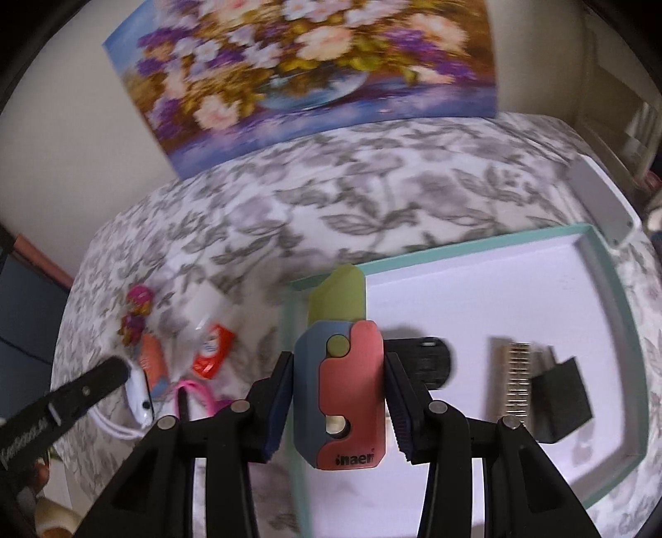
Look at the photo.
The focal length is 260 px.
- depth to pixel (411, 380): 3.6 in.
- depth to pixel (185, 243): 12.1 in.
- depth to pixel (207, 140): 13.6 in.
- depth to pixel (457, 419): 2.7 in.
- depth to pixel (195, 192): 14.4 in.
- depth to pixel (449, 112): 11.0 in.
